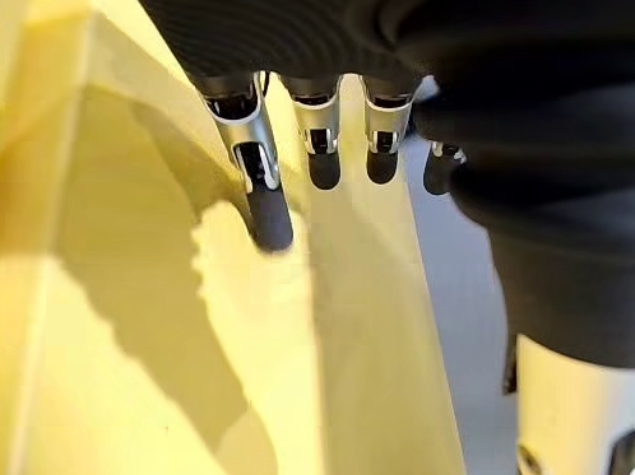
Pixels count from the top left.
the spot at pixel (35, 80) distance from viewpoint (inches)	3.7
the spot at pixel (138, 94) distance from viewpoint (inches)	4.5
distance from the spot at pixel (240, 14) to the spot at pixel (66, 133) (inches)	1.8
estimated depth of the spot at pixel (66, 133) (inches)	3.5
